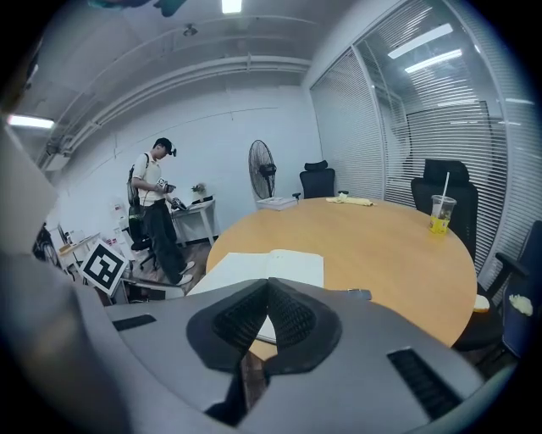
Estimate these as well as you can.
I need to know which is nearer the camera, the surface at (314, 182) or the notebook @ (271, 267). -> That's the notebook @ (271, 267).
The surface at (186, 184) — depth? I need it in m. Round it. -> Somewhere near 1.86 meters.
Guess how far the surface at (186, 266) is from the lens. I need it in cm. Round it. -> Close to 148 centimeters.
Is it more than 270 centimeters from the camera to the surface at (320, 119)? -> No.
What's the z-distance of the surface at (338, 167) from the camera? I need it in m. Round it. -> About 1.60 meters.
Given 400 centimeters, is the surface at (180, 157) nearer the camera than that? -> Yes.
